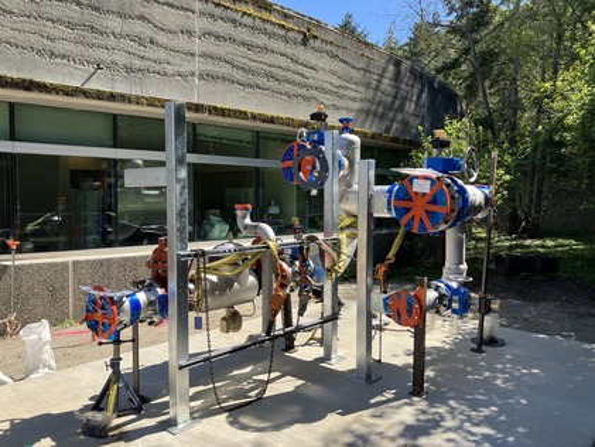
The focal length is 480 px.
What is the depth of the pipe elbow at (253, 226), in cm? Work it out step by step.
Edges: (236, 203), (269, 241)
True size ≈ 46.6 cm
Size in the image = sqrt((269 - 236)^2 + (241 - 203)^2) = 50 px
Distance = focal length * true size / size in the image = 480 * 46.6 / 50 = 447.4 cm
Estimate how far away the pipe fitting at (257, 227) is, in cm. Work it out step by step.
Edges: (235, 204), (268, 241)
True size ≈ 46.6 cm
Size in the image = sqrt((268 - 235)^2 + (241 - 204)^2) = 50 px
Distance = focal length * true size / size in the image = 480 * 46.6 / 50 = 447.4 cm
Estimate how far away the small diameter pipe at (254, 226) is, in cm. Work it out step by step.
Edges: (235, 204), (268, 241)
True size ≈ 46.6 cm
Size in the image = sqrt((268 - 235)^2 + (241 - 204)^2) = 50 px
Distance = focal length * true size / size in the image = 480 * 46.6 / 50 = 447.4 cm
